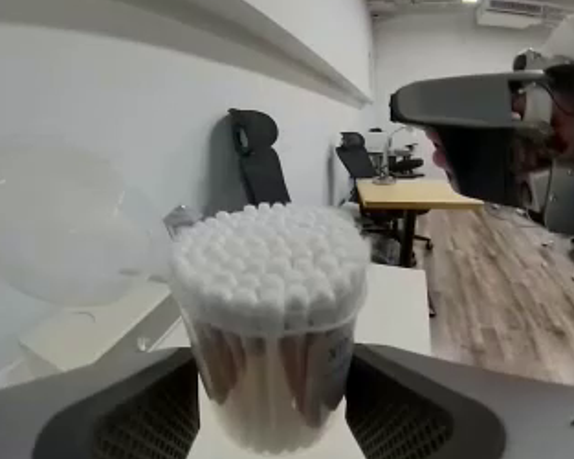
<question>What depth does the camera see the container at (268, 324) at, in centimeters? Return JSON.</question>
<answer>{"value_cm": 5.9}</answer>
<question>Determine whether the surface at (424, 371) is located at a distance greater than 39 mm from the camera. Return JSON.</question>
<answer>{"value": true}</answer>
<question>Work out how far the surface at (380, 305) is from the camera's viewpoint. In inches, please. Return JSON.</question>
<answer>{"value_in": 21.1}</answer>
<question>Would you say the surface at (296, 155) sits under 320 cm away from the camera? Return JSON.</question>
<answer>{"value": true}</answer>
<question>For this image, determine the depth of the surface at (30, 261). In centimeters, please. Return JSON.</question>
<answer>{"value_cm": 41.4}</answer>
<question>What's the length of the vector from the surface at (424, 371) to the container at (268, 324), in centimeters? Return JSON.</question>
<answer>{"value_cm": 4.7}</answer>
